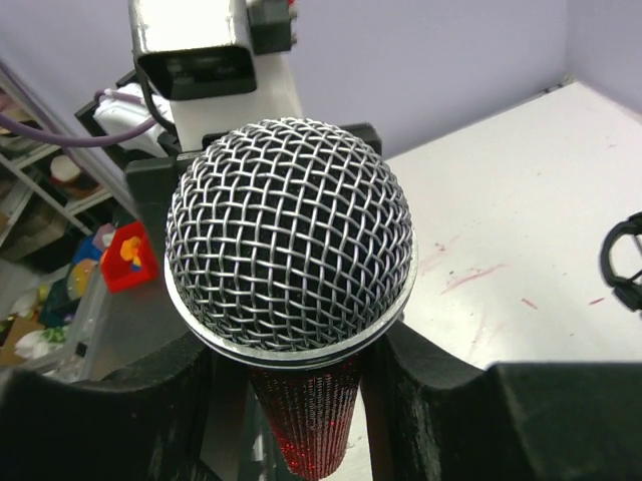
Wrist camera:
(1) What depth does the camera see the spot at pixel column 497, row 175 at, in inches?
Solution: It's about 30.1 in away.
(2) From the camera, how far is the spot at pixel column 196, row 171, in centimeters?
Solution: Around 8.3 cm.
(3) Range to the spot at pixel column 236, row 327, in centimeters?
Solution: 7.9 cm or so.
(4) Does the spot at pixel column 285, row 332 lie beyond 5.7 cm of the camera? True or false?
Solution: true
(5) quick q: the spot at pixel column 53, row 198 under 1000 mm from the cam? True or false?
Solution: false
